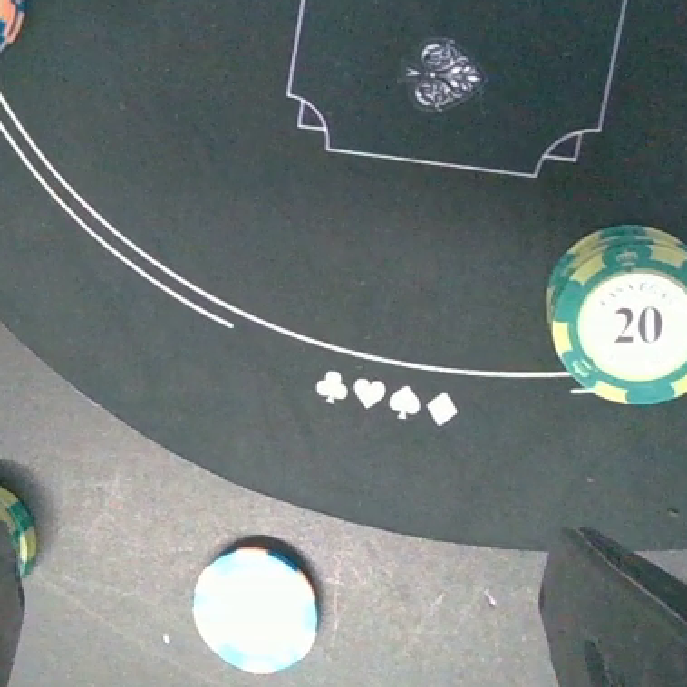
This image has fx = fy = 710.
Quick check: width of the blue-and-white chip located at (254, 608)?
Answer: 4 cm.
